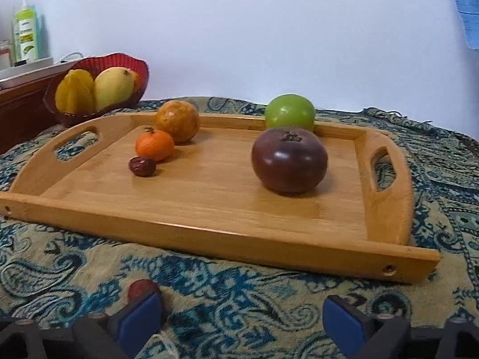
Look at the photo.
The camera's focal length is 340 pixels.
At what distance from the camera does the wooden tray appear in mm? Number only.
270

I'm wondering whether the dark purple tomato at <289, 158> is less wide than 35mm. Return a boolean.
false

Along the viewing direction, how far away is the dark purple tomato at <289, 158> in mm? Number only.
258

